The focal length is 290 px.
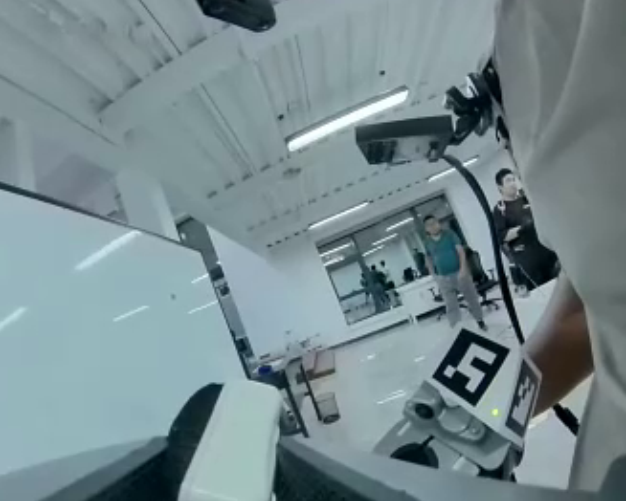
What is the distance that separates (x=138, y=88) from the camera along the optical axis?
1442 mm

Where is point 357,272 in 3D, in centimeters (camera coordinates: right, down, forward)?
(74.6, 36.1, 502.3)

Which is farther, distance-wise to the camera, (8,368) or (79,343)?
(79,343)

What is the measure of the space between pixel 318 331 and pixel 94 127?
13.588 ft

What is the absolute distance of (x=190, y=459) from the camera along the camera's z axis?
0.211 ft

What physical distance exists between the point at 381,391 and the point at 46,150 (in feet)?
11.304

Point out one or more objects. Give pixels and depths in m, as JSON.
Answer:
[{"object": "white eraser", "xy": [232, 459], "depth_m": 0.069}]

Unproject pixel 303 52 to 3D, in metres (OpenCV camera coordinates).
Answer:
(0.005, -1.617, 2.244)

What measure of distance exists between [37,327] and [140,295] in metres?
0.434

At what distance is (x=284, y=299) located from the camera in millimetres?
4680

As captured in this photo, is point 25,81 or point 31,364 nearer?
point 31,364

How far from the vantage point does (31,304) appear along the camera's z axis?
38.6cm

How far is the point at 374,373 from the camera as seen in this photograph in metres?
3.275

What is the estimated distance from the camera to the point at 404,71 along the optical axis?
123.81 inches

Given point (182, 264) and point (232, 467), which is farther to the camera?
point (182, 264)

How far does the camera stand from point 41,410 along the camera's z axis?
0.978 feet

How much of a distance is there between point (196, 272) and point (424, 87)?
3.498 m

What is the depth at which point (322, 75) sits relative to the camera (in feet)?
8.655
